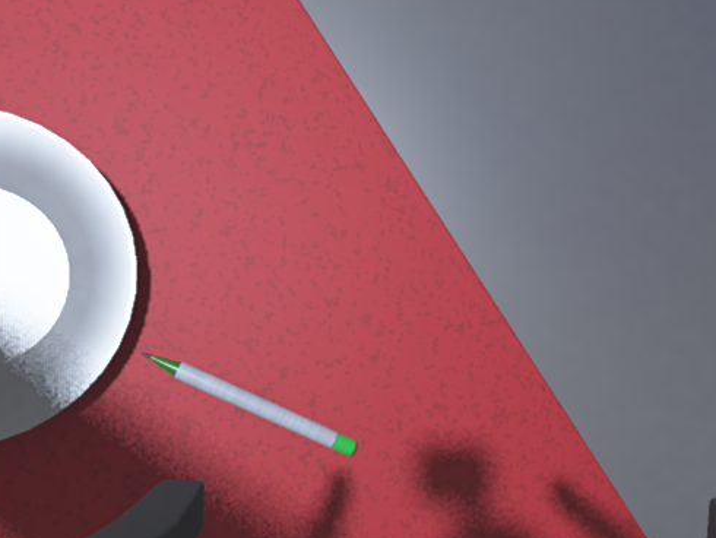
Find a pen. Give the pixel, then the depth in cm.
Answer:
[256,404], 33.1 cm

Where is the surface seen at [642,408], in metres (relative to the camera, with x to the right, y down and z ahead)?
(0.549, 0.270, 1.084)

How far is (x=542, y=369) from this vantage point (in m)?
1.051

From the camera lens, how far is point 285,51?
36.5cm

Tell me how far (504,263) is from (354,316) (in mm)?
750

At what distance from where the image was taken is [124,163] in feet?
1.114

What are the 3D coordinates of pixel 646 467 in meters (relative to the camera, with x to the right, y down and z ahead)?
(0.554, 0.381, 1.074)

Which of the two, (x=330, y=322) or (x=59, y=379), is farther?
(x=330, y=322)

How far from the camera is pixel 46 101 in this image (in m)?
0.334

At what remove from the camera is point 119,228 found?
0.317 m

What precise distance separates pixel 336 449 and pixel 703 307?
1059mm

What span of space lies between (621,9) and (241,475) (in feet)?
3.940

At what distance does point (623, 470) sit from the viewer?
41.90 inches

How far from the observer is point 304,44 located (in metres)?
0.368

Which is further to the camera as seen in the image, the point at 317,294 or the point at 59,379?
the point at 317,294

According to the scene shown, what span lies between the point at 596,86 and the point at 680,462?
2.470 feet

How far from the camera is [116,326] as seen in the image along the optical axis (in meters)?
0.312
